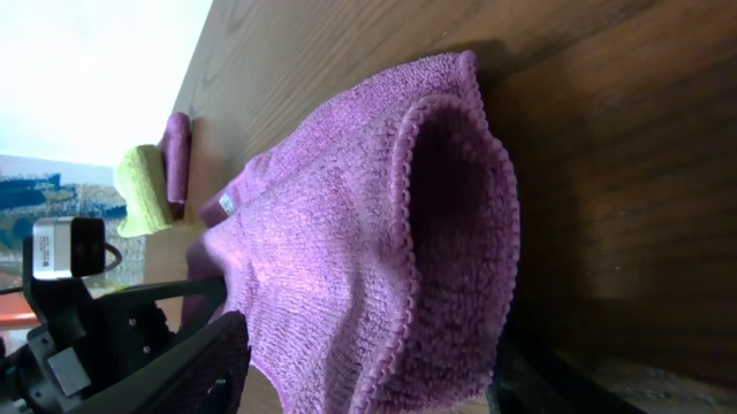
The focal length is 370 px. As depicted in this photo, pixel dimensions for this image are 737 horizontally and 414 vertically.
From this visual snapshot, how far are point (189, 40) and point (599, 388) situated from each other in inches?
26.13

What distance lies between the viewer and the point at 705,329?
2.53 inches

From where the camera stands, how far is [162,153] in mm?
507

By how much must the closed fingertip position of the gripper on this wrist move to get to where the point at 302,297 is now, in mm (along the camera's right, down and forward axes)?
(-24, 0, 48)

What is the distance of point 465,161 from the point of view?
0.082 m

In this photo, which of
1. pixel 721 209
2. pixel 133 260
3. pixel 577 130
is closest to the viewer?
pixel 721 209

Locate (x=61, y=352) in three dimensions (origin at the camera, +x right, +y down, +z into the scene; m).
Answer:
(-0.182, 0.089, 0.222)

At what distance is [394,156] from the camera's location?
78mm

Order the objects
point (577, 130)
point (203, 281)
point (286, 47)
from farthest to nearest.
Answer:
point (203, 281) → point (286, 47) → point (577, 130)

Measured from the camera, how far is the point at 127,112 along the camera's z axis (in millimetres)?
778

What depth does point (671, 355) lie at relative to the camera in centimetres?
6.8

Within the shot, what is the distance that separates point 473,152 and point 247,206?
0.138m

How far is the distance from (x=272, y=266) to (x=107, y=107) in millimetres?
801

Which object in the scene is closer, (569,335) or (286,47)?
(569,335)

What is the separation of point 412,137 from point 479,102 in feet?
0.110

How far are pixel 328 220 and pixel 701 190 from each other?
84 mm

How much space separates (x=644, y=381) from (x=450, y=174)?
0.054 metres

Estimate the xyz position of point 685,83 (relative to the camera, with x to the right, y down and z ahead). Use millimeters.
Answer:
(60, -23, 69)

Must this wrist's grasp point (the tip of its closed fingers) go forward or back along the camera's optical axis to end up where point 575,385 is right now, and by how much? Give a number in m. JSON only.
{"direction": "back", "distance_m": 0.034}

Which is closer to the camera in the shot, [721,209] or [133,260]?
[721,209]

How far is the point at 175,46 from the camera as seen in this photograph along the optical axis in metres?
0.587

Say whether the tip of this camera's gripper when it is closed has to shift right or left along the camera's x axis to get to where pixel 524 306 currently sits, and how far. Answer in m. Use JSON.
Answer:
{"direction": "right", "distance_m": 0.040}

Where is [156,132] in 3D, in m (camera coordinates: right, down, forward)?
(-0.485, -0.168, 0.863)

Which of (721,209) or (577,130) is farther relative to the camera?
(577,130)

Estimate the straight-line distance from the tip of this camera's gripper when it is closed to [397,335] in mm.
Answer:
19

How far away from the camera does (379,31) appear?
154 millimetres

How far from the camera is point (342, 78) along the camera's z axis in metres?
0.176
